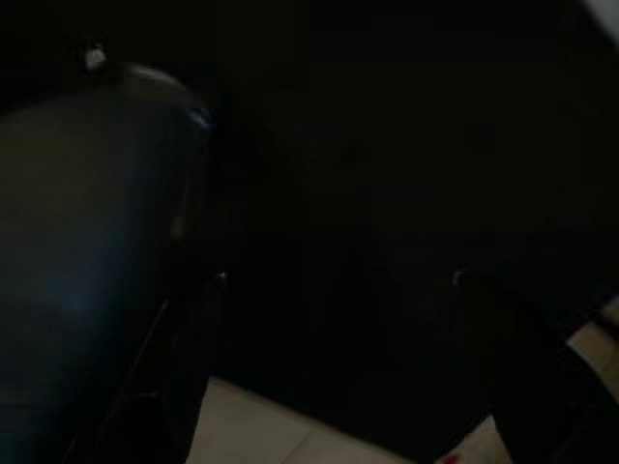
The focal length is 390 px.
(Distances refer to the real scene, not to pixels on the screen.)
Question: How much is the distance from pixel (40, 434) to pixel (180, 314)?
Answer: 3.2 cm.

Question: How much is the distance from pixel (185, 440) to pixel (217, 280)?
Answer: 3.6 cm.

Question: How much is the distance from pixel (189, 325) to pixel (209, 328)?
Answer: 1.4 cm.

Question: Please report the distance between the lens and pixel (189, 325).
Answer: 7.9 cm.

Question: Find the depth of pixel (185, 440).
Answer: 7.8 cm.

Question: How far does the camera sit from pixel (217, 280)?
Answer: 9.8 cm.

